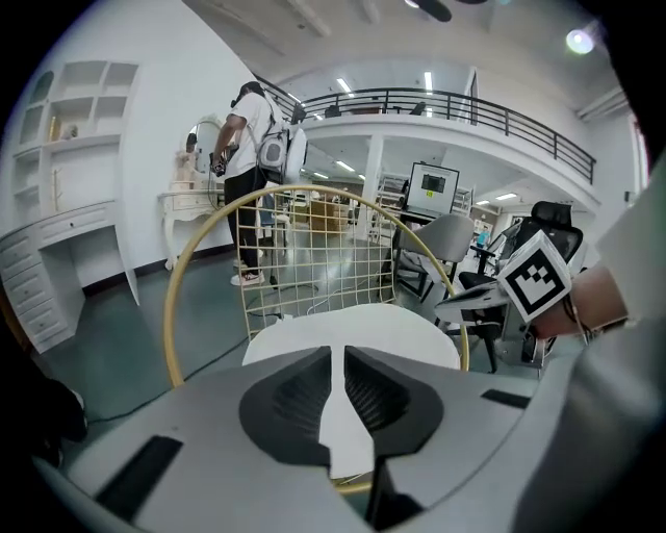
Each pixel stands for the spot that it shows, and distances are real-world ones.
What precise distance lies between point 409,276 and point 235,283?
6.095ft

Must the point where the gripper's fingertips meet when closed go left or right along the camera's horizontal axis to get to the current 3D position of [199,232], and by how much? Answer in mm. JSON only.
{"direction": "left", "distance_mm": 203}

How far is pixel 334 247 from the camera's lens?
2649 mm

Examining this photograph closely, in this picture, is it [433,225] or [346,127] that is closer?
[433,225]

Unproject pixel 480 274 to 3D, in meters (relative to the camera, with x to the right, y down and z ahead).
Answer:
(1.076, 0.043, 0.935)

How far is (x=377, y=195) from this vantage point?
9.942ft

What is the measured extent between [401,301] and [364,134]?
3.288 m

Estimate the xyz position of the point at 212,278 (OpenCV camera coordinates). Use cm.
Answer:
(-110.4, 8.9, 119.5)

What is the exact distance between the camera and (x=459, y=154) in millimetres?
2324

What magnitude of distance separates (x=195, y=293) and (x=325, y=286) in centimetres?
108.1

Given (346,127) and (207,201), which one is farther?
(346,127)

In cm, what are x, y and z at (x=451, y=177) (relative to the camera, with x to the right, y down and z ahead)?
(99.5, -79.2, 107.3)

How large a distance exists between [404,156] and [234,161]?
14.864 feet

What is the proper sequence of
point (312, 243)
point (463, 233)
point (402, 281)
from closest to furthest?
point (463, 233), point (402, 281), point (312, 243)

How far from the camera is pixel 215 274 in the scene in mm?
1261

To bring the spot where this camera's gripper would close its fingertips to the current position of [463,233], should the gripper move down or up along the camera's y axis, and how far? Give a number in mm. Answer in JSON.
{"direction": "up", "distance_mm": 246}

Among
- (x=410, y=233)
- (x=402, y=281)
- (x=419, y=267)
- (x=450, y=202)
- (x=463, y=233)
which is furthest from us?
(x=402, y=281)

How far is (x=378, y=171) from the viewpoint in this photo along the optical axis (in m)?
2.843

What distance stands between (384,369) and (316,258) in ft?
6.488

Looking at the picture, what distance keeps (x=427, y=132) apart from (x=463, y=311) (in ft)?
11.775

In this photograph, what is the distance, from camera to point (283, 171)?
2.857 ft

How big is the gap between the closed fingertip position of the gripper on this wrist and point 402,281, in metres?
1.731

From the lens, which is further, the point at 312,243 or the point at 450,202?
the point at 312,243

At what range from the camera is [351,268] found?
6.181 feet

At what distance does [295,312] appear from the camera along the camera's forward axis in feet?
3.516

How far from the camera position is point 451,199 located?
44.54 inches

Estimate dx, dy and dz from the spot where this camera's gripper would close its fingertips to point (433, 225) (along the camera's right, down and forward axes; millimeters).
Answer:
(521, -289, 653)
